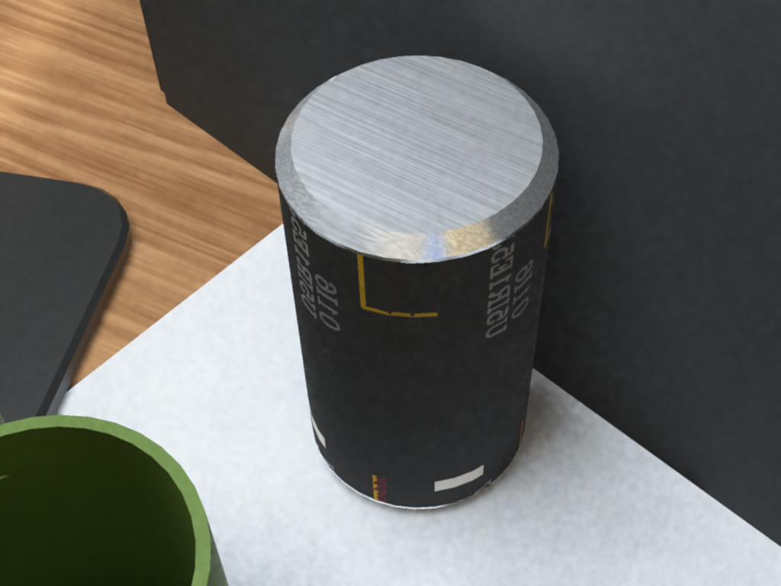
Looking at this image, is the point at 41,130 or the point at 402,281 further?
the point at 41,130

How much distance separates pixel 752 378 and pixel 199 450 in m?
0.166

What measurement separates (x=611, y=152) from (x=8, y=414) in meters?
0.199

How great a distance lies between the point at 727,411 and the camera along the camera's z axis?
1.028 feet

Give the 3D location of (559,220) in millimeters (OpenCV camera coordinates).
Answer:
(46, -20, 316)

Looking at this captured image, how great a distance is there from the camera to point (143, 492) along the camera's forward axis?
0.269m

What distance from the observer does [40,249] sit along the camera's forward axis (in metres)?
0.397

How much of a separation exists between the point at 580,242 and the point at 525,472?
0.078 metres

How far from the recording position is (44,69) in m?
0.471

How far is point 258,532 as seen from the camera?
1.118 feet

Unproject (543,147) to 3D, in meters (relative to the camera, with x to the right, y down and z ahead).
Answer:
(0.035, -0.033, 0.265)

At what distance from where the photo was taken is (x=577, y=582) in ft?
1.079

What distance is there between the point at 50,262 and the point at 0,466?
14.6 cm

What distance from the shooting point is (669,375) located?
323mm

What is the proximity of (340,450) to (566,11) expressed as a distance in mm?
138

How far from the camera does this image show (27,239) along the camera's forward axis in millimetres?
400

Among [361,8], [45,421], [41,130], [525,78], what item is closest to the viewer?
[45,421]

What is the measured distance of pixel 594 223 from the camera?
0.305 metres

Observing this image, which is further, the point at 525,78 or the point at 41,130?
the point at 41,130

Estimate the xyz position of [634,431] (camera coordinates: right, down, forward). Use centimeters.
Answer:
(7.4, 4.2, 35.3)

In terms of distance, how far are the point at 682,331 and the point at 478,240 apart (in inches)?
3.26

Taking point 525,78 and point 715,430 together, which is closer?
point 525,78

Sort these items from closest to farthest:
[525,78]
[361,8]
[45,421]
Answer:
[45,421] < [525,78] < [361,8]
